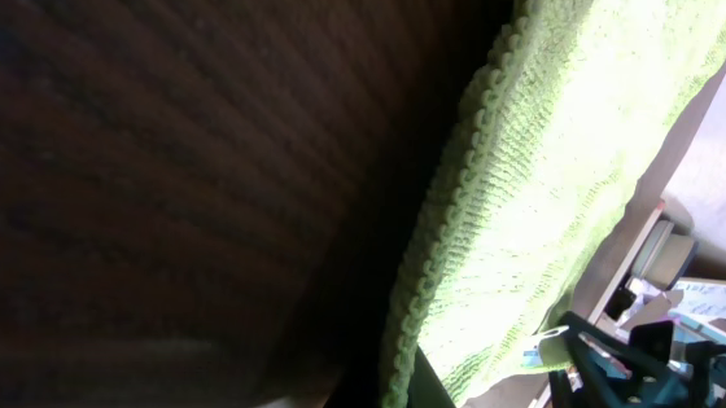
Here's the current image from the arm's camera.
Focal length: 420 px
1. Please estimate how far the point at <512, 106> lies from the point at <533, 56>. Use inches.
Around 0.5 in.
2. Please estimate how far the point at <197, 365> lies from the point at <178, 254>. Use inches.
Around 0.8 in.
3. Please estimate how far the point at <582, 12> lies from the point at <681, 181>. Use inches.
Around 40.9 in.
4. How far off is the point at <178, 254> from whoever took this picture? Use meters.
0.050 m, roughly.
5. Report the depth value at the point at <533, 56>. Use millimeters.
About 89 mm from the camera.
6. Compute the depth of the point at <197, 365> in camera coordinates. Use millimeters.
61 mm or so.
